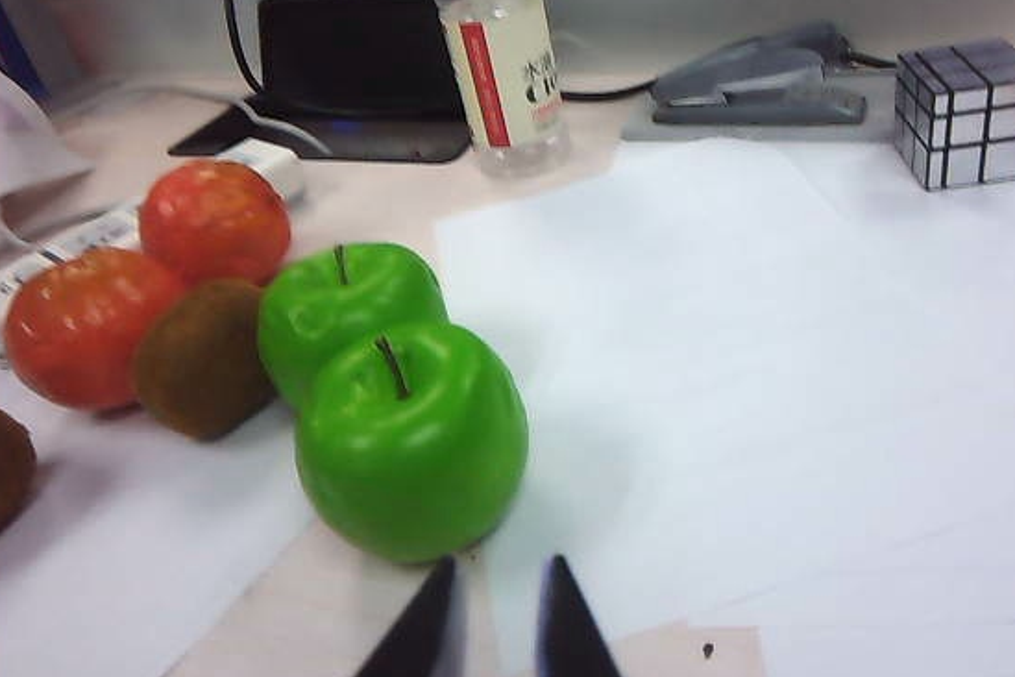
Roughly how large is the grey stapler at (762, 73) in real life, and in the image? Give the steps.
Physical size ≈ 13.4 cm
Endpoints: (664, 73), (858, 73)
Apparent size = 858 − 664 = 194 px
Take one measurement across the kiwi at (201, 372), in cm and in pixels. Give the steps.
Physical size ≈ 6.6 cm
Endpoints: (191, 290), (210, 439)
Apparent size = √((210 − 191)² + (439 − 290)²) = 150 px
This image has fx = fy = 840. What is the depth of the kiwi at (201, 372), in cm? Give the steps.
Depth = focal length × physical size / apparent size = 840 × 6.6 / 150 = 37.0 cm
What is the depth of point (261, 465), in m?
0.363
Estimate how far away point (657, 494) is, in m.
0.315
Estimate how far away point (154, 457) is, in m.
0.378
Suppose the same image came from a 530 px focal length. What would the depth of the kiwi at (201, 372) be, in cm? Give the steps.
Depth = focal length × physical size / apparent size = 530 × 6.6 / 150 = 23.3 cm
